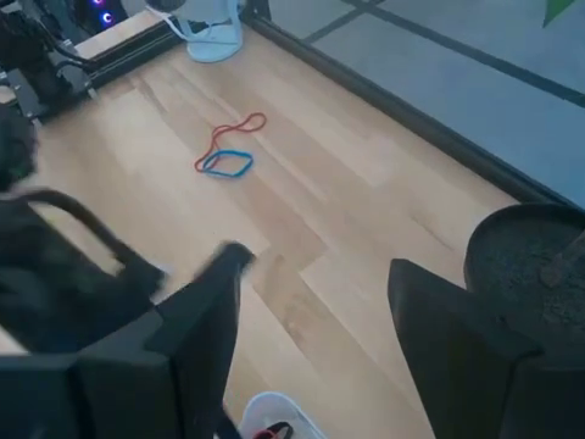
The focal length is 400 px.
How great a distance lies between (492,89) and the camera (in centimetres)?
185.1

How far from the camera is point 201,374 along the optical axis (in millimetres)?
77

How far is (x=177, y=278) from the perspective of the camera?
444 millimetres

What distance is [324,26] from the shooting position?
92.82 inches

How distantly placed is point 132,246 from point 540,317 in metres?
0.42

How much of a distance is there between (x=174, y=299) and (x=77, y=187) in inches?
21.95

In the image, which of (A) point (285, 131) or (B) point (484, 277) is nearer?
(B) point (484, 277)

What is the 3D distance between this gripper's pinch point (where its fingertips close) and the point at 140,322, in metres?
0.05

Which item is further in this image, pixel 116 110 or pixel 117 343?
pixel 116 110

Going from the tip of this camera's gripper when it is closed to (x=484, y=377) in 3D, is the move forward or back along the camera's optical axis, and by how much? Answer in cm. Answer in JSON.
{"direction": "back", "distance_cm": 4.3}

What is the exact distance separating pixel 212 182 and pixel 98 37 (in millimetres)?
505

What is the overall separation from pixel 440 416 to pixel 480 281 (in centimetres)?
25.5

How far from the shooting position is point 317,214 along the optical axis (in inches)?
18.55

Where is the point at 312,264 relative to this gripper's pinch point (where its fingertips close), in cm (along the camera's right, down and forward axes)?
(1.7, 3.1, 32.4)

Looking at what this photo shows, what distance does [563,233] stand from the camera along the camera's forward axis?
318 mm

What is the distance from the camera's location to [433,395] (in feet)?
0.27

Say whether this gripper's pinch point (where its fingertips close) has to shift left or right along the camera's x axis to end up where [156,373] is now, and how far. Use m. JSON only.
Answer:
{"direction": "left", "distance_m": 0.023}

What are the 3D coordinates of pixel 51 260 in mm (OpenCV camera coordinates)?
(-117, 20, 183)

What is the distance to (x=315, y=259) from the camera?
17.17 inches

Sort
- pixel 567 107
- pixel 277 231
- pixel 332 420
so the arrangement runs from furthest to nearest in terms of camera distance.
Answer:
pixel 567 107
pixel 277 231
pixel 332 420

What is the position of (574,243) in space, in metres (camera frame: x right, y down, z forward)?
(0.181, 0.015, 0.262)

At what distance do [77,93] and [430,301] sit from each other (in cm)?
74.2

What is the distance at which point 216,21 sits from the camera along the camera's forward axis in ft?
2.18

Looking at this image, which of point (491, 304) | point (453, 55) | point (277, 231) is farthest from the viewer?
point (453, 55)

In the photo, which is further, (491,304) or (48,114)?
(48,114)

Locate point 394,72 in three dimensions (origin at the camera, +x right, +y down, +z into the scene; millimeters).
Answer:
(516, -751, 2027)

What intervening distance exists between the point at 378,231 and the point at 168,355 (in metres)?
0.40
